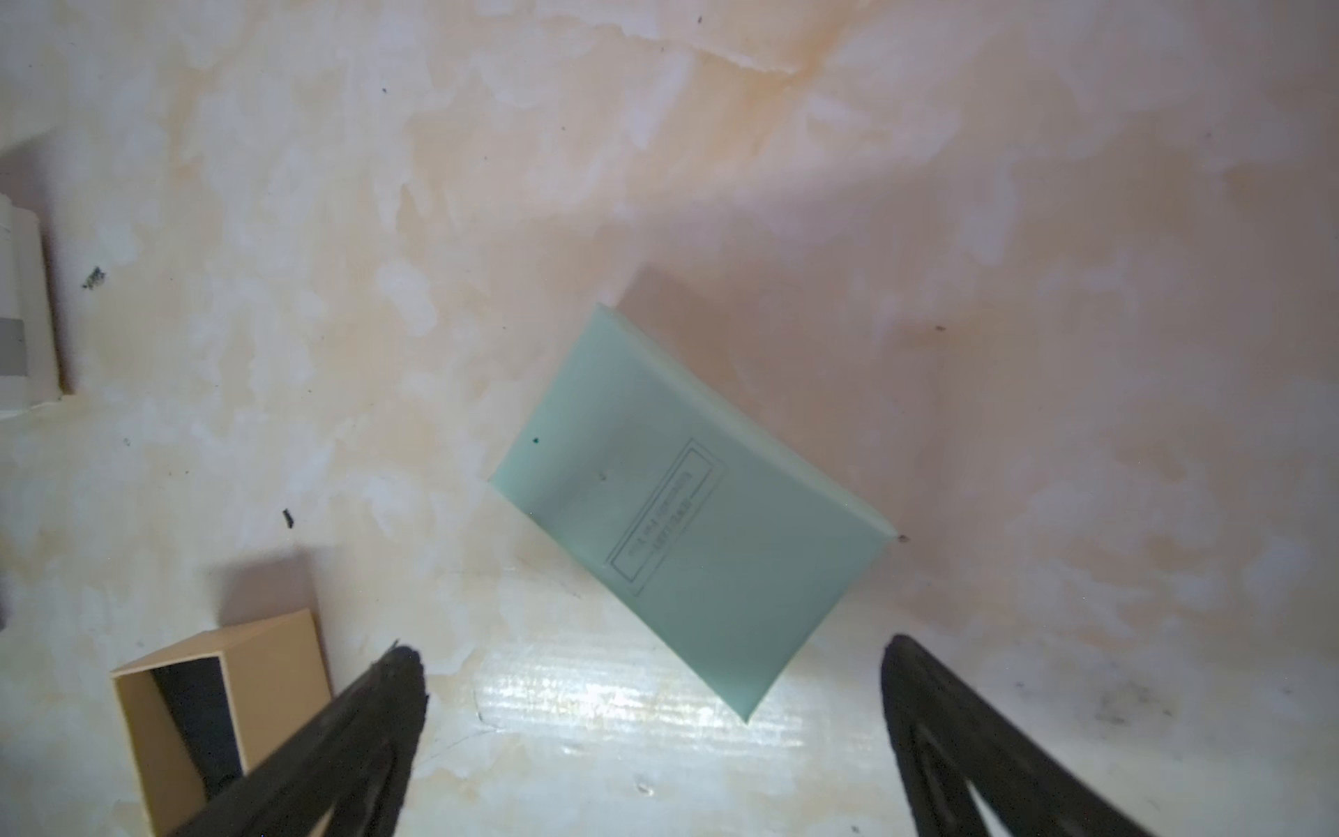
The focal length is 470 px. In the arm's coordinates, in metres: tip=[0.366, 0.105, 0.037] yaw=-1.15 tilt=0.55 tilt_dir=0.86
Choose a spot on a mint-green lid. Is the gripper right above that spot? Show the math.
Mint-green lid: pixel (688, 522)
Going straight down, the gripper lands at: (682, 615)
Gap right in the picture: about 0.001 m
Gap up in the picture: about 0.022 m
Picture right, in the arm's axes = (cos(yaw), sin(yaw)) = (cos(-1.15), sin(-1.15)) = (0.408, -0.913)
Picture up, in the arm's axes = (-sin(yaw), cos(yaw)) = (0.913, 0.408)
Move = gap right * picture right + gap up * picture up = 0.001 * (0.408, -0.913) + 0.022 * (0.913, 0.408) = (0.020, 0.008) m
Target = tip + move = (0.366, 0.105) + (0.020, 0.008) = (0.386, 0.113) m
Length of the move = sqrt(0.020^2 + 0.008^2) = 0.022 m
Lined up (within 0.02 m)? 0.022 >= 0.02, so no
